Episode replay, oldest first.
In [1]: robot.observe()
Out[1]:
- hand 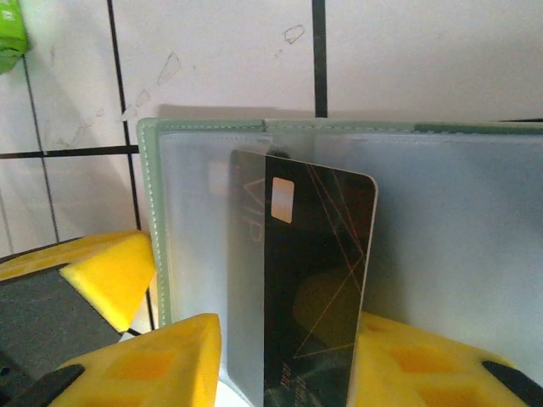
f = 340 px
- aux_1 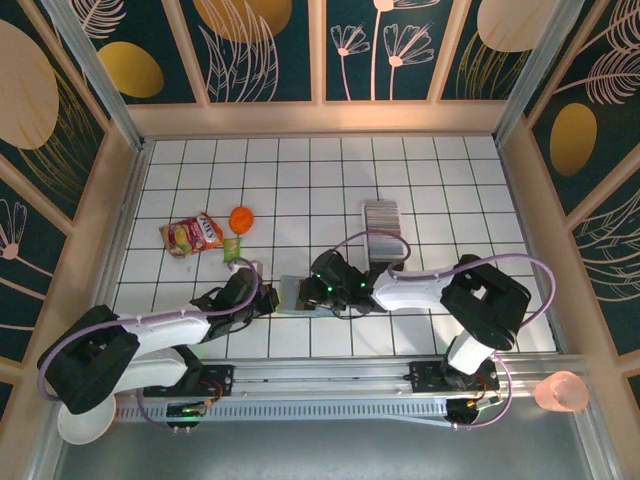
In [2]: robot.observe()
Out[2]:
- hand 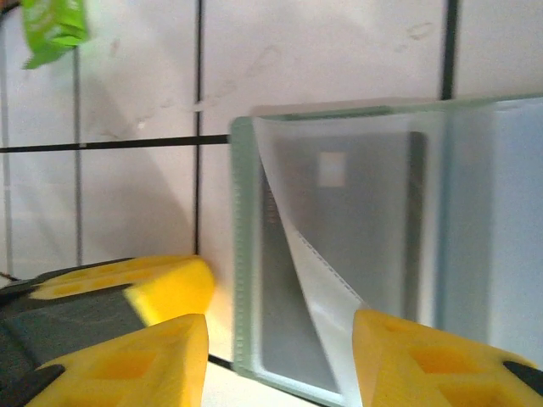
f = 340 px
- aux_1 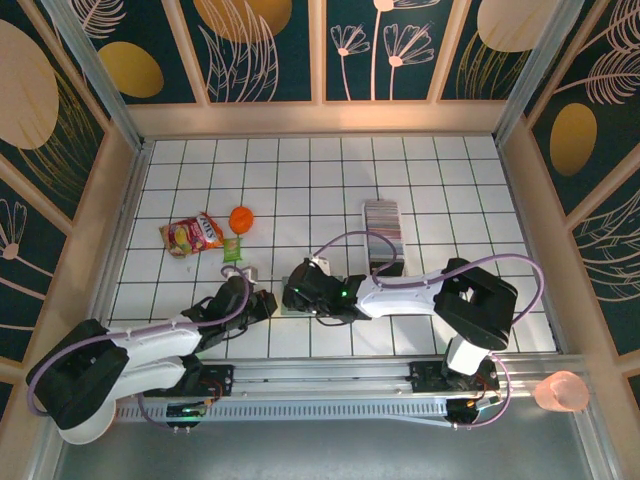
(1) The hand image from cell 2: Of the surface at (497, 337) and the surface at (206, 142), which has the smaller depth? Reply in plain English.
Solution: That would be the surface at (497, 337).
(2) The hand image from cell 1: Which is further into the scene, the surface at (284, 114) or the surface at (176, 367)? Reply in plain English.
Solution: That would be the surface at (284, 114).
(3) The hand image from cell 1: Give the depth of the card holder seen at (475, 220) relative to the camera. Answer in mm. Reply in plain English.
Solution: It's about 69 mm away.
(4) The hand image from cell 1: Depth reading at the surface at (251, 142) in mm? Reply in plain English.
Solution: That's 98 mm.
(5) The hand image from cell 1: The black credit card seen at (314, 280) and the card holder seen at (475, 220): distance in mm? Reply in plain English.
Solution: Somewhere around 37 mm.
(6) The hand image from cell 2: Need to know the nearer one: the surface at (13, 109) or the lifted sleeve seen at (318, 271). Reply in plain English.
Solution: The nearer one is the lifted sleeve seen at (318, 271).
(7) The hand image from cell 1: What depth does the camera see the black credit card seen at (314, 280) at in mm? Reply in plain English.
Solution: That's 81 mm.
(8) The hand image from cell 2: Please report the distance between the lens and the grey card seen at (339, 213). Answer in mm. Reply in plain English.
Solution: It's about 107 mm away.
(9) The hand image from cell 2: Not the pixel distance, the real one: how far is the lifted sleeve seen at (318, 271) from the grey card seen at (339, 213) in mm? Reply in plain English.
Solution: About 21 mm.
